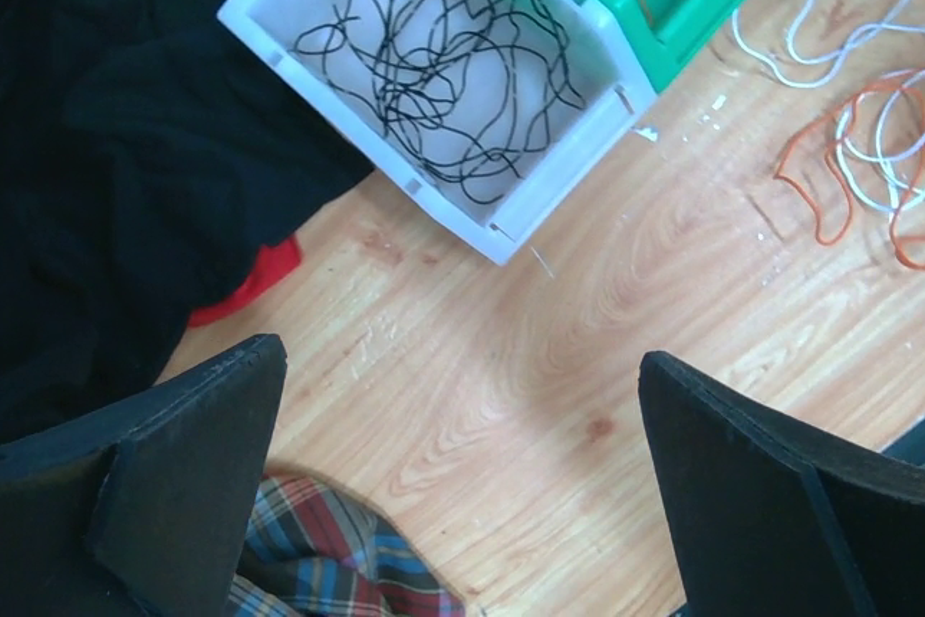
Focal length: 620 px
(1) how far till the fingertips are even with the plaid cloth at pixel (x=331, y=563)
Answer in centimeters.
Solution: 1.7
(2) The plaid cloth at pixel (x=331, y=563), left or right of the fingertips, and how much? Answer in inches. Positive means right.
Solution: -2.9
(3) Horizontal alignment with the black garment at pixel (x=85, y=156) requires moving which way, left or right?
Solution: left
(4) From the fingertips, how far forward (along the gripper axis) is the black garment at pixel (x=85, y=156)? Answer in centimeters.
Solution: 18.6
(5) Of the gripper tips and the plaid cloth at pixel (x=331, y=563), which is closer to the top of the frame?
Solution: the gripper tips
